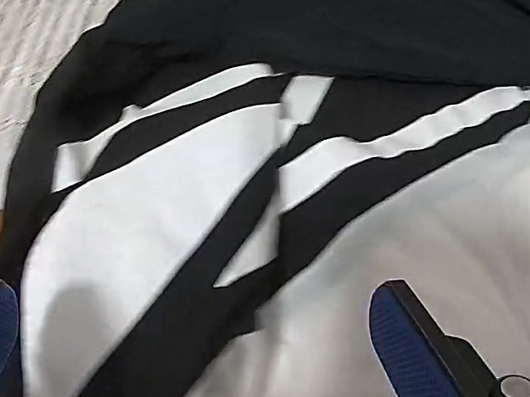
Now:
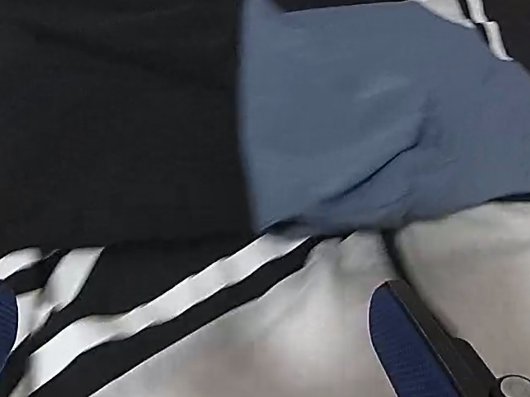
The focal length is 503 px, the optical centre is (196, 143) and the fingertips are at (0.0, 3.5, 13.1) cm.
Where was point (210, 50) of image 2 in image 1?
out of view
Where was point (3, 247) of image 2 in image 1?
[220, 60]
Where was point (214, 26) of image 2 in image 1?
out of view
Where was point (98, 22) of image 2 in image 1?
out of view
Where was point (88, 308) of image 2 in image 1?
[331, 130]
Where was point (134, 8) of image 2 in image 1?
out of view
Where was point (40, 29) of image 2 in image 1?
out of view
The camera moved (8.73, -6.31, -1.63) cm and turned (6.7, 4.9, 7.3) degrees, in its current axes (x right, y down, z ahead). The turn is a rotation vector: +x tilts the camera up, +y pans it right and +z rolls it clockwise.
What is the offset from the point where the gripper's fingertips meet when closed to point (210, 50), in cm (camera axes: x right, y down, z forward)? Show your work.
Same point in image 1: out of view, so can't triangulate
Depth ≈ 33.9 cm
Right of the camera = (x - centre x) × depth / focal length = (210 - 196) × 33.9 / 503 = 0.9 cm
Down from the camera = (y - centre y) × depth / focal length = (50 - 143) × 33.9 / 503 = -6.3 cm
Offset = (right, down, depth) - fingertips = (0.9, -6.3, 33.9) - (0.0, 3.5, 13.1) = (0.9, -9.8, 20.8) cm
Between the fingers? no
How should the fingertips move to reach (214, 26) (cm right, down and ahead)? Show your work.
Same point in image 1: out of view, so can't triangulate
Depth ≈ 35.2 cm
Right of the camera = (x - centre x) × depth / focal length = (214 - 196) × 35.2 / 503 = 1.3 cm
Down from the camera = (y - centre y) × depth / focal length = (26 - 143) × 35.2 / 503 = -8.2 cm
Offset = (right, down, depth) - fingertips = (1.3, -8.2, 35.2) - (0.0, 3.5, 13.1) = (1.3, -11.7, 22.1) cm
Between the fingers? no
